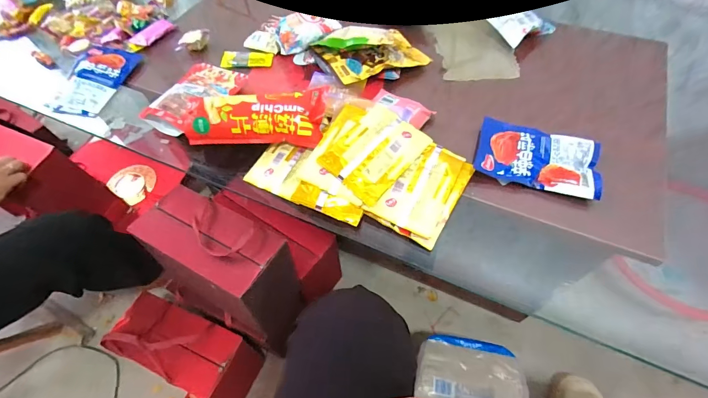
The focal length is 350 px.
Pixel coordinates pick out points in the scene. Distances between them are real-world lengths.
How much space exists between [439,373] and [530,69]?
0.836 metres

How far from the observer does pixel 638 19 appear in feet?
2.637

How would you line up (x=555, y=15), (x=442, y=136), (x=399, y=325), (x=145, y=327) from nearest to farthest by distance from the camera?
(x=399, y=325) → (x=145, y=327) → (x=555, y=15) → (x=442, y=136)

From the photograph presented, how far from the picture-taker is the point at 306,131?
0.535 metres

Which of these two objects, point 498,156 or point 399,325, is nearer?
point 399,325

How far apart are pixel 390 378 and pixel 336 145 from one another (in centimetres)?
31.3

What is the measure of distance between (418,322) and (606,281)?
45.7 centimetres

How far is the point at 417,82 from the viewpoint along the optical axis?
2.246ft

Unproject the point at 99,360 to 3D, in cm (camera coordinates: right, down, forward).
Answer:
(-64.5, 40.8, 89.6)

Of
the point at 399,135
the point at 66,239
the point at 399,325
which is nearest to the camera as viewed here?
the point at 399,325

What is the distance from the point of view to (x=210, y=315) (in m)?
0.730

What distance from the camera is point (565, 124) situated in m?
1.030

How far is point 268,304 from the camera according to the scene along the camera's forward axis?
633 millimetres

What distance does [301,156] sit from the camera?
21.52 inches

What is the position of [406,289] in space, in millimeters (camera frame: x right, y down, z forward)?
(136, 235, 920)

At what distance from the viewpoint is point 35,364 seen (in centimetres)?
85.1

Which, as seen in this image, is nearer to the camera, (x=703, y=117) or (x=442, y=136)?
(x=703, y=117)

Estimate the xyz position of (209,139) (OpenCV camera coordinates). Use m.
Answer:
(-0.223, -0.091, 0.545)

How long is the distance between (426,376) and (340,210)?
40.7 cm

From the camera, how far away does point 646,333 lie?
2.626ft

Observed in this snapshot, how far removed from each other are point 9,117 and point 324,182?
45.72 inches

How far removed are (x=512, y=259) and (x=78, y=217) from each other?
81.1cm
